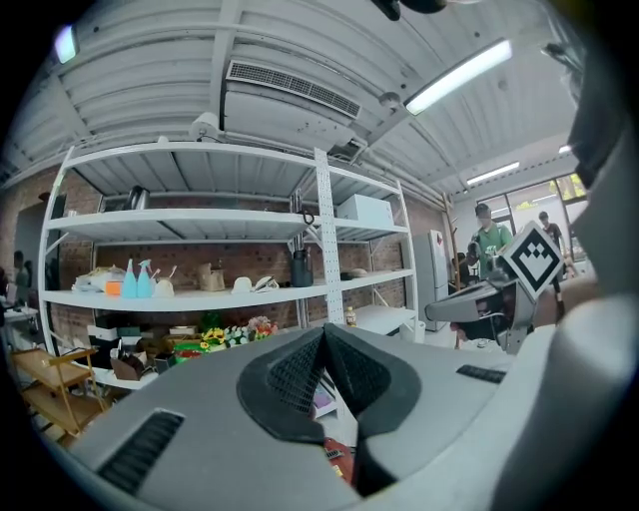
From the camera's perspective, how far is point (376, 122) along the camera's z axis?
60.31 inches

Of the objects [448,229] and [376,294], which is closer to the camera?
[376,294]

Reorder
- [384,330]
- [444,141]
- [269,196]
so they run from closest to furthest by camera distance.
[384,330]
[269,196]
[444,141]

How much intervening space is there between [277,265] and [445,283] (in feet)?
8.34

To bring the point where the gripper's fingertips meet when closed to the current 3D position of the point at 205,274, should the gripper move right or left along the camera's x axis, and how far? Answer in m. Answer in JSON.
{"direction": "left", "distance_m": 0.768}

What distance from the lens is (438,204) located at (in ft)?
11.55

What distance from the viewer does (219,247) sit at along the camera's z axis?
1.15 metres

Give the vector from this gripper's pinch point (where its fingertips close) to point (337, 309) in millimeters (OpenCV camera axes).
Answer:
(83, 289, 780)

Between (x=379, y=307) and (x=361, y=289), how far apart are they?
328 mm

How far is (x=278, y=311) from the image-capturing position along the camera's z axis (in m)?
1.34

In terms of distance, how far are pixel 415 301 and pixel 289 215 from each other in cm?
143.9

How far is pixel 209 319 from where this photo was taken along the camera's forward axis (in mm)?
826

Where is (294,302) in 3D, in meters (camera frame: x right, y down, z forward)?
(-0.286, 0.482, 1.434)

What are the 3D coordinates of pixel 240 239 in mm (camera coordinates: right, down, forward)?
(-702, -128, 1184)

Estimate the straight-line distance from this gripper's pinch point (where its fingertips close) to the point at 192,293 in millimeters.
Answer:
967

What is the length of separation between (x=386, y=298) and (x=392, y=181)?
1932 mm

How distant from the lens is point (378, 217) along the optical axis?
127.3cm

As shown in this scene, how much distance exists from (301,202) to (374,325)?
1.37m

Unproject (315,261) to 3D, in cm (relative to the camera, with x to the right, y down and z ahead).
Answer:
(-8.7, 8.5, 161.1)

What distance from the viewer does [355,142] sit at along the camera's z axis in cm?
154.8

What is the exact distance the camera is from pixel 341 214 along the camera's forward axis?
53.56 inches

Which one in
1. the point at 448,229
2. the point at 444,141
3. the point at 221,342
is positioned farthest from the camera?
the point at 448,229

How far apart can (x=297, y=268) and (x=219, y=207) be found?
985 mm

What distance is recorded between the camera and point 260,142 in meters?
1.30

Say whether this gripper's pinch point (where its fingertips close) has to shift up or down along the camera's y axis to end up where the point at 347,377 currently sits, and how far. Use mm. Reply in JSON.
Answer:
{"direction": "down", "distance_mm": 26}

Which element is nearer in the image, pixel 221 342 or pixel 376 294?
pixel 221 342
